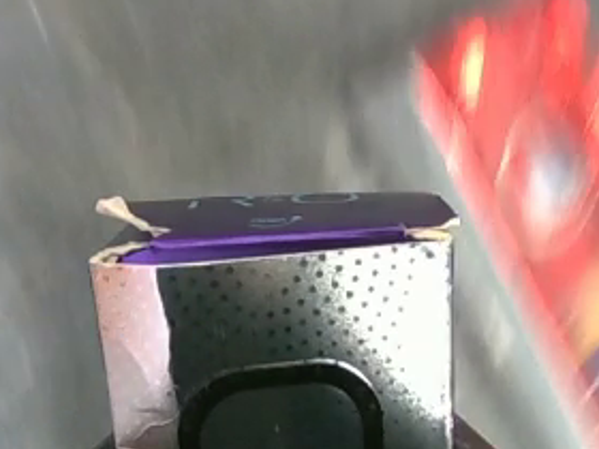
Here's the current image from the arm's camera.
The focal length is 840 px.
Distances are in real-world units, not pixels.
the spot at [191, 41]–the spot at [140, 129] distance	1.2 in.
less depth (the spot at [140, 129] vs the spot at [341, 285])	The spot at [341, 285].
the spot at [424, 413] camera range	4.2 in.
camera-to-spot at [65, 163] distance	9.4 in.
